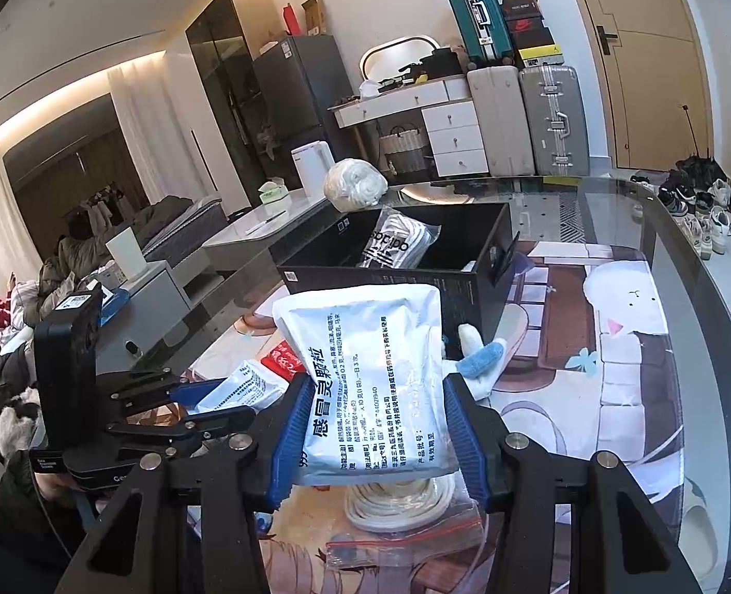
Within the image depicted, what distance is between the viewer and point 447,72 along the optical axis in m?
1.546

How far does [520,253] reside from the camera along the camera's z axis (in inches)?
12.23

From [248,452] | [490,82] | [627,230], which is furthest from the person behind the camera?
[490,82]

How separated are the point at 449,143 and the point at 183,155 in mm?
2985

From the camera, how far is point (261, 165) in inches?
110.12

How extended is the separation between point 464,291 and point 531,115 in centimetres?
181.9

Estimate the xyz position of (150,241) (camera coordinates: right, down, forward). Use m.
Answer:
(-1.309, -0.340, 1.590)

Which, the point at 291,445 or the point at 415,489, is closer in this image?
the point at 291,445

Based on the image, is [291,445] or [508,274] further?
[508,274]

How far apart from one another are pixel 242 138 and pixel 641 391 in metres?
3.296

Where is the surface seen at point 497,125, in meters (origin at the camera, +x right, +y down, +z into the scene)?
(0.765, -1.015, 1.560)

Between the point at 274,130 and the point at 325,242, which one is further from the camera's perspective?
the point at 274,130

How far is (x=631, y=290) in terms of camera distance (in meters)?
0.209

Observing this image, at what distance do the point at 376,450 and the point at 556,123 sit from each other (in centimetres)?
191.5

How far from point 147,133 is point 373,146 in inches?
101.58

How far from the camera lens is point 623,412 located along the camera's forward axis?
0.135 metres

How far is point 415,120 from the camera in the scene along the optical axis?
6.566 ft

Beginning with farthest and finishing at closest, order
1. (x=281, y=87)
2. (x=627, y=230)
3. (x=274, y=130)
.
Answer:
(x=274, y=130), (x=281, y=87), (x=627, y=230)

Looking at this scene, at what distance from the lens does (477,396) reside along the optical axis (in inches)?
6.99

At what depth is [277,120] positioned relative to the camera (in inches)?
88.93

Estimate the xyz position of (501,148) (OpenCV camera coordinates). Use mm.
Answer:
(807, -901, 1642)

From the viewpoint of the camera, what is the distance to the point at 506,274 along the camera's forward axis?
0.796 ft

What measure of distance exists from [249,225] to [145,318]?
0.732 metres
